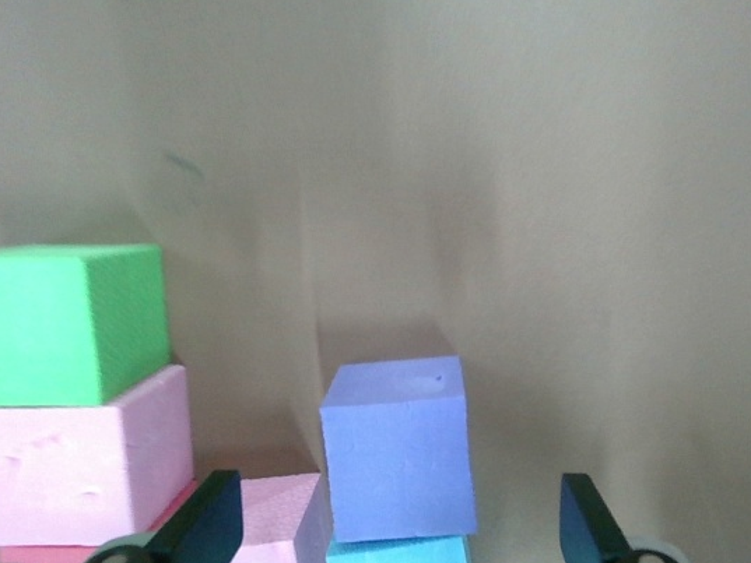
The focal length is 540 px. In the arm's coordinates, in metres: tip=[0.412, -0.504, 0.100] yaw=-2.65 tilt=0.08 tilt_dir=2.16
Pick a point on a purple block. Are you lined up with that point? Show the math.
Purple block: pixel (395, 415)
Where the gripper would land: (407, 441)
Offset right in the picture ≈ -0.004 m
Offset up in the picture ≈ 0.011 m
Picture right, in the arm's axes = (cos(yaw), sin(yaw)) = (cos(-2.65), sin(-2.65)) = (-0.882, -0.472)
Picture up, in the arm's axes = (-sin(yaw), cos(yaw)) = (0.472, -0.882)
Move = offset right × picture right + offset up × picture up = -0.004 × (-0.882, -0.472) + 0.011 × (0.472, -0.882) = (0.009, -0.008) m
New position = tip + move = (0.412, -0.504) + (0.009, -0.008) = (0.421, -0.512) m
Distance to move = √(0.009² + (-0.008)²) = 0.012 m
Lined up (within 0.02 m)? 0.012 < 0.02, so yes
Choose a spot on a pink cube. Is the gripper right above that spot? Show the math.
Pink cube: pixel (74, 475)
Where the gripper would land: (407, 441)
Offset right in the picture ≈ -0.135 m
Offset up in the picture ≈ -0.014 m
Picture right, in the arm's axes = (cos(yaw), sin(yaw)) = (cos(-2.65), sin(-2.65)) = (-0.882, -0.472)
Picture up, in the arm's axes = (-sin(yaw), cos(yaw)) = (0.472, -0.882)
Move = offset right × picture right + offset up × picture up = -0.135 × (-0.882, -0.472) + (-0.014) × (0.472, -0.882) = (0.112, 0.076) m
New position = tip + move = (0.412, -0.504) + (0.112, 0.076) = (0.524, -0.428) m
Distance to move = √(0.112² + 0.076²) = 0.135 m
Lined up (within 0.02 m)? 0.135 ≥ 0.02, so no
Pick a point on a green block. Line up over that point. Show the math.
Green block: pixel (74, 315)
Where the gripper would land: (407, 441)
Offset right in the picture ≈ -0.127 m
Offset up in the picture ≈ 0.051 m
Picture right, in the arm's axes = (cos(yaw), sin(yaw)) = (cos(-2.65), sin(-2.65)) = (-0.882, -0.472)
Picture up, in the arm's axes = (-sin(yaw), cos(yaw)) = (0.472, -0.882)
Move = offset right × picture right + offset up × picture up = -0.127 × (-0.882, -0.472) + 0.051 × (0.472, -0.882) = (0.136, 0.015) m
New position = tip + move = (0.412, -0.504) + (0.136, 0.015) = (0.548, -0.489) m
Distance to move = √(0.136² + 0.015²) = 0.137 m
Already lined up (within 0.02 m)? 0.137 ≥ 0.02, so no
